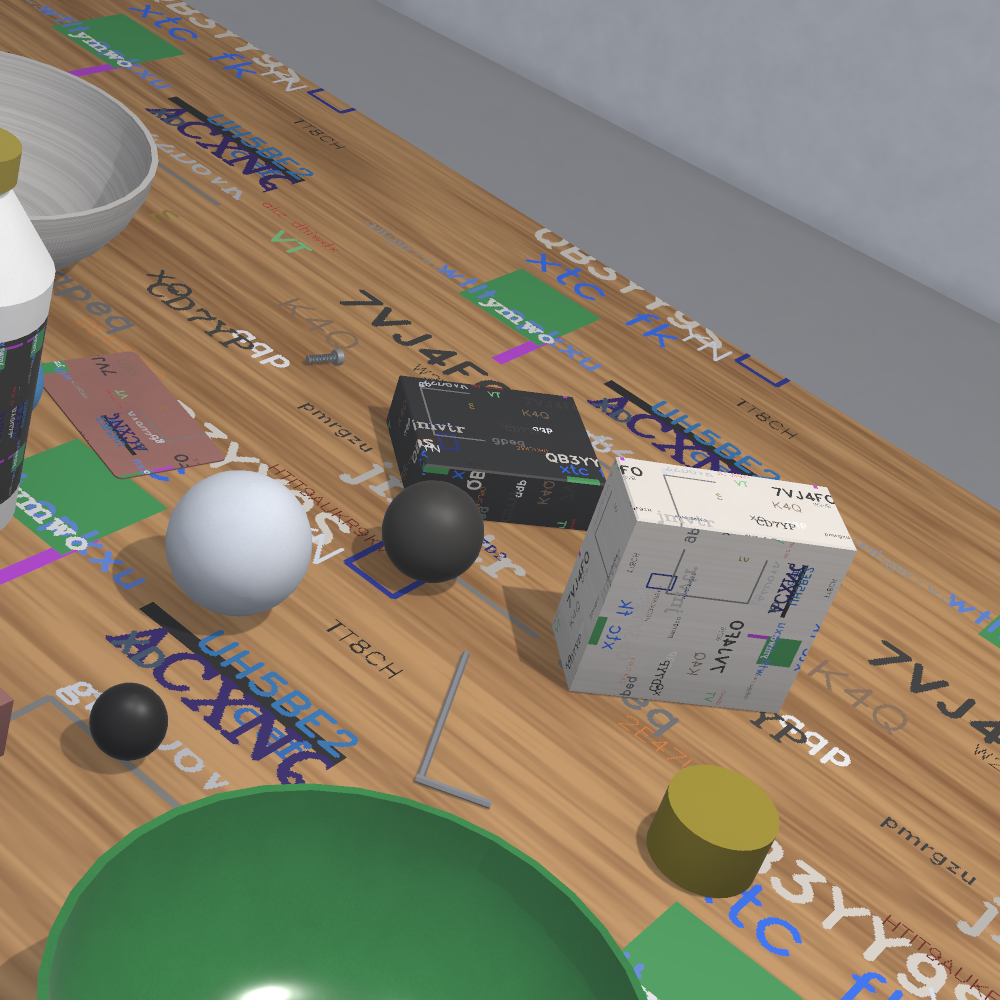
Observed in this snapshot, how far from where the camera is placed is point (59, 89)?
966 millimetres

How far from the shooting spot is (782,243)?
3.419 meters

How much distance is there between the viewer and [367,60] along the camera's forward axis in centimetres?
355.9

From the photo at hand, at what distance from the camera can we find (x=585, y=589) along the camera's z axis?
77.5 centimetres

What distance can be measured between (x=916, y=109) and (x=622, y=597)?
2.761 m

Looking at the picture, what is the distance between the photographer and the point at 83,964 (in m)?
0.559

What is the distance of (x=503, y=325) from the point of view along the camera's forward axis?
3.299 feet

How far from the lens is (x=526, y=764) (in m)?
0.736

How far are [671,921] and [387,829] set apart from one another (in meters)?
0.126

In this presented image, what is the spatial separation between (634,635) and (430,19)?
3163mm

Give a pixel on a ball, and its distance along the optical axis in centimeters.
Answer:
[432, 531], 78.2 centimeters

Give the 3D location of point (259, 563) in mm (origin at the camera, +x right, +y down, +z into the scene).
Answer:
(-91, 24, 724)

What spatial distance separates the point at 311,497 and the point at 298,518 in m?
0.098

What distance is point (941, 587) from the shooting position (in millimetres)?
920

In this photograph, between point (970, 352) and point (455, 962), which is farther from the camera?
point (970, 352)

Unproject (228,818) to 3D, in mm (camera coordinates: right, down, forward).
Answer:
(-85, 100, 604)

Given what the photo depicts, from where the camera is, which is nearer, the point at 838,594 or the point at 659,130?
the point at 838,594

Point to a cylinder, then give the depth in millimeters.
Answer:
[712, 831], 696 millimeters

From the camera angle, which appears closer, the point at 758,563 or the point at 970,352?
the point at 758,563
